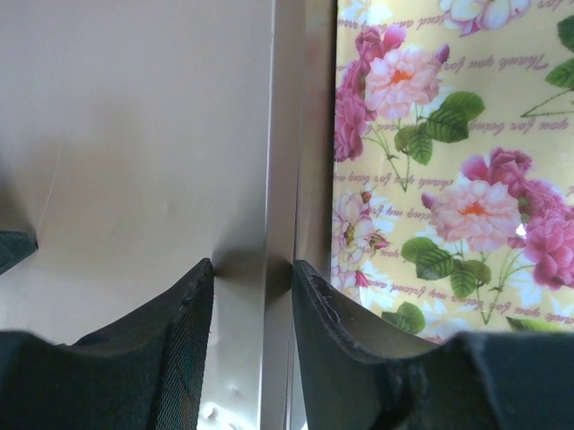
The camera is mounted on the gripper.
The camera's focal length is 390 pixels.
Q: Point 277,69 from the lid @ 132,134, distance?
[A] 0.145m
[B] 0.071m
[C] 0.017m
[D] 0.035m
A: B
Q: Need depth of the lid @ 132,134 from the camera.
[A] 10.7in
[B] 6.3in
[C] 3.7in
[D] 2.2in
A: B
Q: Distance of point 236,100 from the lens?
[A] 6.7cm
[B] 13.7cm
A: B
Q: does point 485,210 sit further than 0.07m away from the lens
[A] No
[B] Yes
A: B
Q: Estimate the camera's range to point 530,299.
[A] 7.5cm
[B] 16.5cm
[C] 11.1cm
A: B
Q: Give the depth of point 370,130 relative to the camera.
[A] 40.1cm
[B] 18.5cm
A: B
